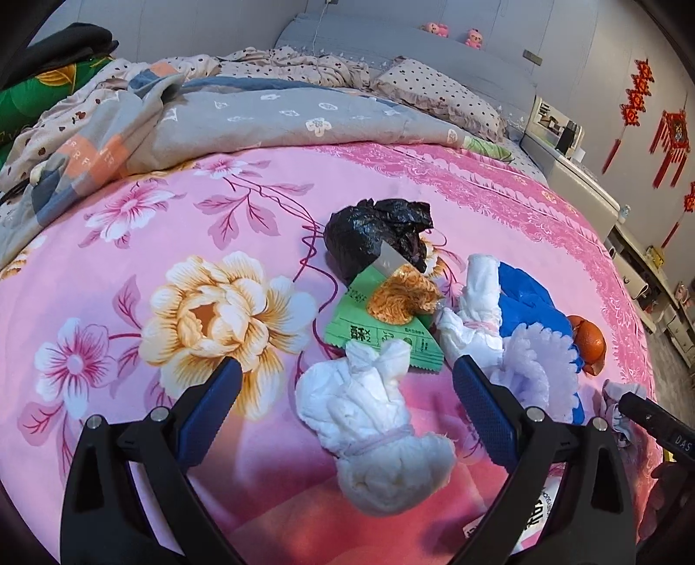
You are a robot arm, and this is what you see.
(1) depth from camera for the rumpled grey quilt at [260, 117]
[inches] Leave out the unit.
Solution: 14.1
(2) How far does the white knotted tissue wad at [369, 430] lie from the point of view of this shot? [inches] Leave out the unit.
Solution: 3.4
(3) Estimate the distance between the camera and pixel [132, 380]. [inches] Leave out the unit.
Solution: 3.8
(4) Give me the depth of the green snack wrapper at [379, 327]. [inches] Leave out the unit.
Solution: 5.5
(5) Could you estimate how far pixel [494, 194] is from the camera? [inches] Leave out the unit.
Solution: 15.9
